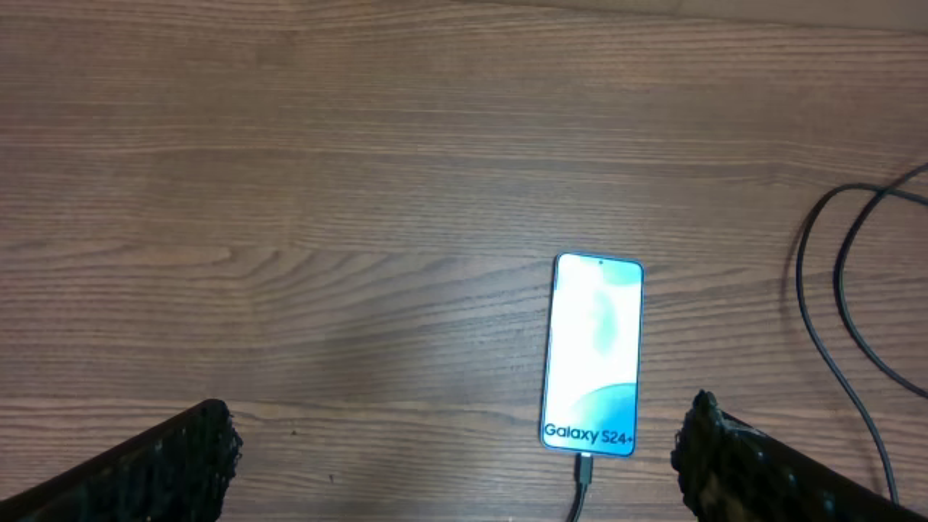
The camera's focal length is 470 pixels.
**Advance the TCP 500 mm along its approach direction: would it remain short of the phone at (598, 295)?**
No.

**Gripper needs to go left or right to reach the phone?**
Right, as far as I can tell.

